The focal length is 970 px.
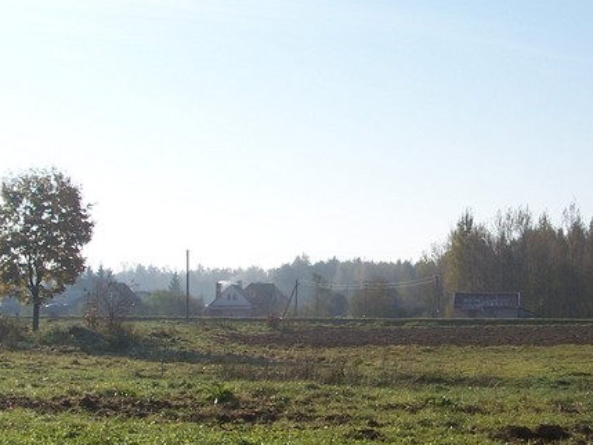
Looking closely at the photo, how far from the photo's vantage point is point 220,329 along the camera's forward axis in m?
65.9

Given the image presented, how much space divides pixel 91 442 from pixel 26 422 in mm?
3156

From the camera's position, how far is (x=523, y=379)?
2923 cm

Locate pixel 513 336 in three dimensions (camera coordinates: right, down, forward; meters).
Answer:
(13.17, 6.94, 57.90)

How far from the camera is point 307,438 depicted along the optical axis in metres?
15.1

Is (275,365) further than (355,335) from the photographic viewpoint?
No

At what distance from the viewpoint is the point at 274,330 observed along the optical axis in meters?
65.5

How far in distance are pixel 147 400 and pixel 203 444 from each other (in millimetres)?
7012

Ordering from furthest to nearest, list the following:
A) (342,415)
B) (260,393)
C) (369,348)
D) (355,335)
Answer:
(355,335) > (369,348) > (260,393) > (342,415)

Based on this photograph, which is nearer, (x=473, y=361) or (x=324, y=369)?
(x=324, y=369)

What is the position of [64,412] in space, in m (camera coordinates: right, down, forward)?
(-4.44, 3.68, 19.22)

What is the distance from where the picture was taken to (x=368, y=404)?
20885 millimetres

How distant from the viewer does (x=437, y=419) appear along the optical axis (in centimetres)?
1808

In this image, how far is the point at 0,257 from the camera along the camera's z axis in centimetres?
5292

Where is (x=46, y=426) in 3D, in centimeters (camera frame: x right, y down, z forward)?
(-411, 339, 1653)

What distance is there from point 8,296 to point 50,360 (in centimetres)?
2159

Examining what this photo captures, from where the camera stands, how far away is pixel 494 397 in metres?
23.0

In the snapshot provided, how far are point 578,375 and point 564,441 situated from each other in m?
16.3

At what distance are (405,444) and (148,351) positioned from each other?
29.2 m

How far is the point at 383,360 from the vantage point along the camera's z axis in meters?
38.1

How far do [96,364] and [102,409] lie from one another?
582 inches

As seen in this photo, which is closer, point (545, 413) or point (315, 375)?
point (545, 413)

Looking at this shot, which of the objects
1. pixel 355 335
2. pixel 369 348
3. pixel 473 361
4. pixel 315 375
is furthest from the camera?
pixel 355 335
